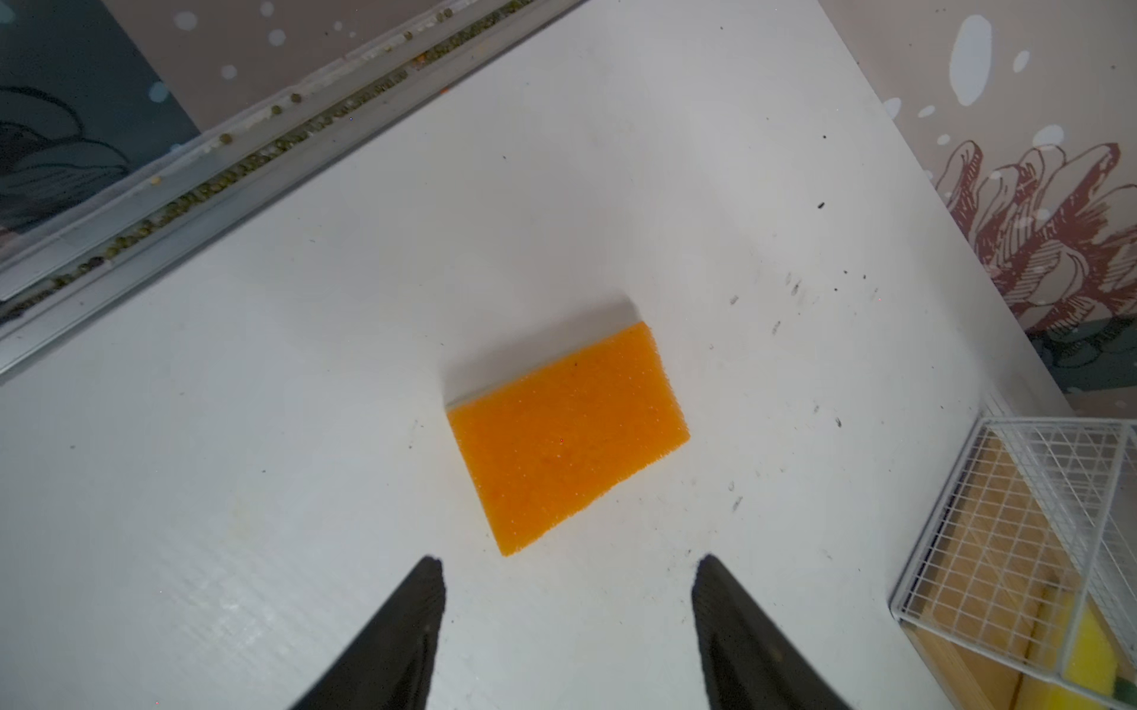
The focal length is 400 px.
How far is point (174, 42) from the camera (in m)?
0.173
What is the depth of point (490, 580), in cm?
19.5
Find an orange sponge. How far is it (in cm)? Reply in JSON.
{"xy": [562, 432], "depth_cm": 19.6}
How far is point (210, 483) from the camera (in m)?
0.162
